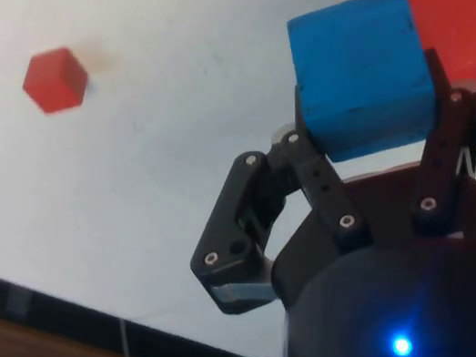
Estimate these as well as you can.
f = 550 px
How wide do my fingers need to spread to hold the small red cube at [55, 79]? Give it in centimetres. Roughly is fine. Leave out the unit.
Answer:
4
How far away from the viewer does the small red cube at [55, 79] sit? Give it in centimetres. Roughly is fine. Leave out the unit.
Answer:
37
